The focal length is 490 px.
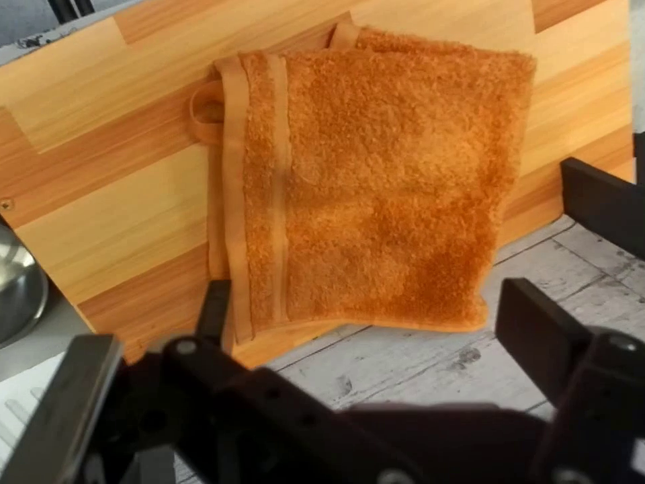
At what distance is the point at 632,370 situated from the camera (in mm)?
108

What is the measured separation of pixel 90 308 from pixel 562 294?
1.014 feet

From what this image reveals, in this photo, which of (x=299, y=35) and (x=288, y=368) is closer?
(x=299, y=35)

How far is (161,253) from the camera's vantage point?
0.990 ft

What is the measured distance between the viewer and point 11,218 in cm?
26.5

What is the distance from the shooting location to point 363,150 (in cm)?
29.7

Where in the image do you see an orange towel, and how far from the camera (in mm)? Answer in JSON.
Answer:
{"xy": [381, 181], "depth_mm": 307}

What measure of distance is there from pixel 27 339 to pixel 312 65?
0.889 feet

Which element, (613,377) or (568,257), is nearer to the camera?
(613,377)

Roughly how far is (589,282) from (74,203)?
33.0 cm

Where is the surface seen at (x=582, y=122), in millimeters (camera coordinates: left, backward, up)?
(-182, -363, 84)

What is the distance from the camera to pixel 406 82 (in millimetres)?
292

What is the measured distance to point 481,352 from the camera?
1.071 feet

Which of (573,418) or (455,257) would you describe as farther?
(455,257)

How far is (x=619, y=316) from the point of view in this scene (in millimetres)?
317

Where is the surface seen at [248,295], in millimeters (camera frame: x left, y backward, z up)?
(48, -315, -35)

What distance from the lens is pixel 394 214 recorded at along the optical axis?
0.317 metres

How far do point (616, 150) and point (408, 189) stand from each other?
182 mm

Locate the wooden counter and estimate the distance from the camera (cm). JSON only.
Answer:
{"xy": [126, 147], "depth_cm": 27.1}
